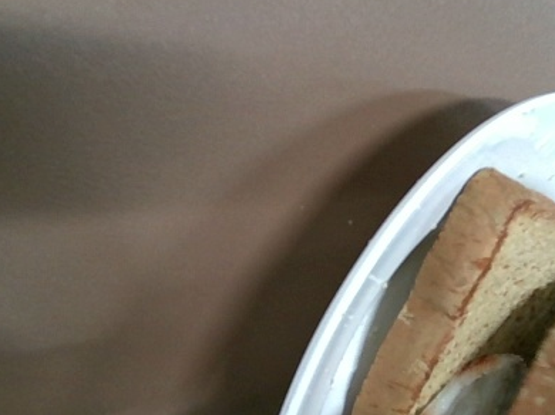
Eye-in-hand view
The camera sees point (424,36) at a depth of 14.8 centimeters.
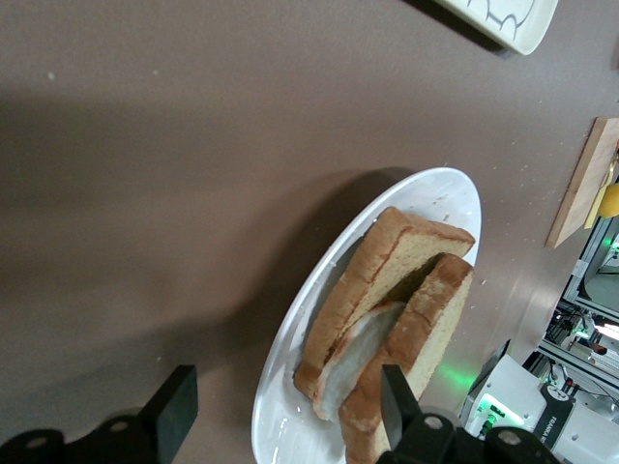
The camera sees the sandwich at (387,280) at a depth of 21.0 centimeters.
